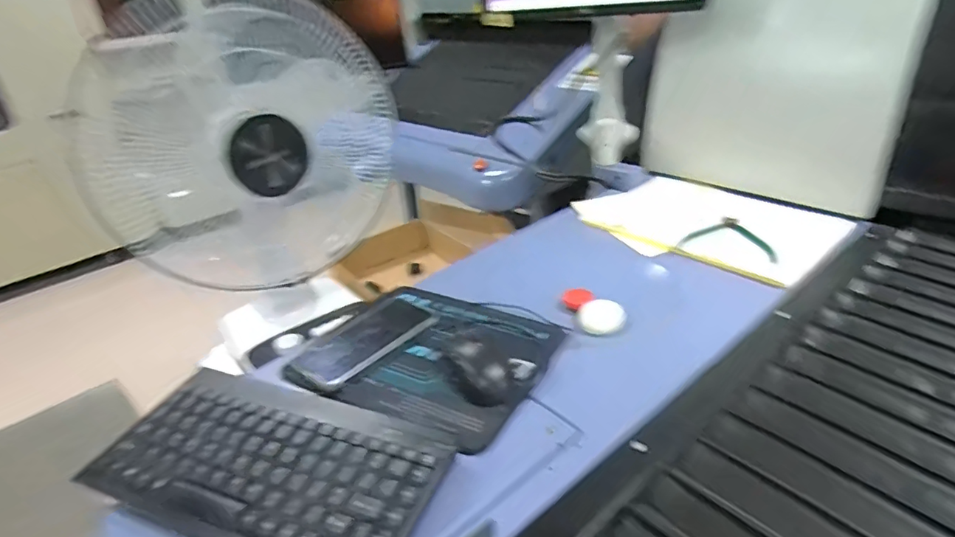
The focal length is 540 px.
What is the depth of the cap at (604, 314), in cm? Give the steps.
Edge pixels: (576, 317), (627, 317)
True span across the line of sight: about 6.2 cm
Apparent span = 627 - 576 = 51 px
Depth = focal length * true span / apparent span = 540 * 6.2 / 51 = 65.6 cm
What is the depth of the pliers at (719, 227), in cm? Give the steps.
Edge pixels: (672, 247), (778, 261)
True span across the line of sight: about 15.2 cm
Apparent span = sqrt((778 - 672)^2 + (261 - 247)^2) = 107 px
Depth = focal length * true span / apparent span = 540 * 15.2 / 107 = 76.7 cm
